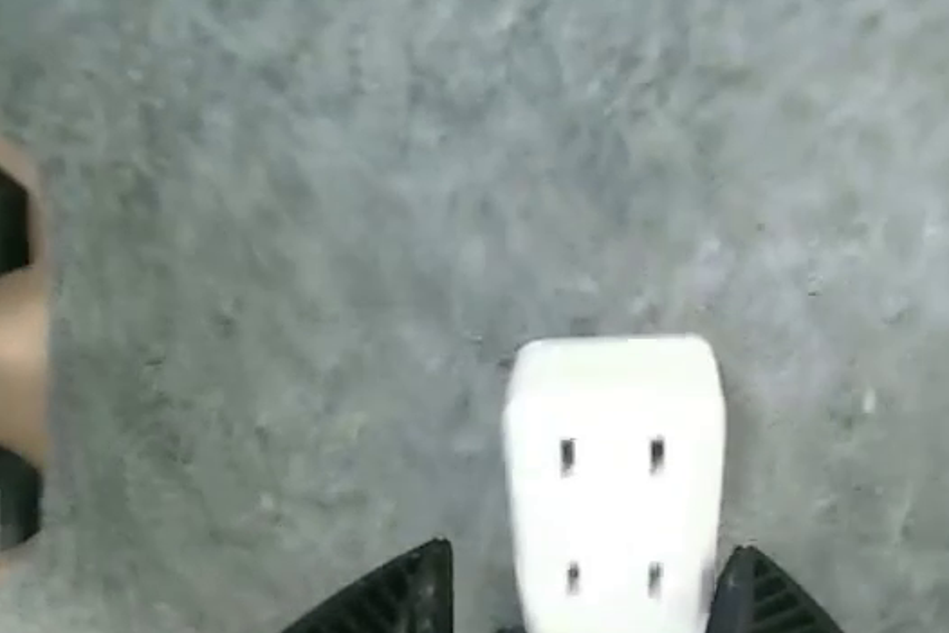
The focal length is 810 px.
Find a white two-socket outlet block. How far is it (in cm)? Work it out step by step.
Position in the image: (614, 419)
Endpoints: (511, 502), (718, 502)
Size in the image = 718 − 511 = 207 px
Real size ≈ 3.1 cm
Distance from the camera = focal length × real size ÷ size in the image = 810 × 3.1 ÷ 207 = 12.1 cm
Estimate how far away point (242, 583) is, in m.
0.160
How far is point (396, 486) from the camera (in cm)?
14.8
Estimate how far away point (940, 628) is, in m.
0.151
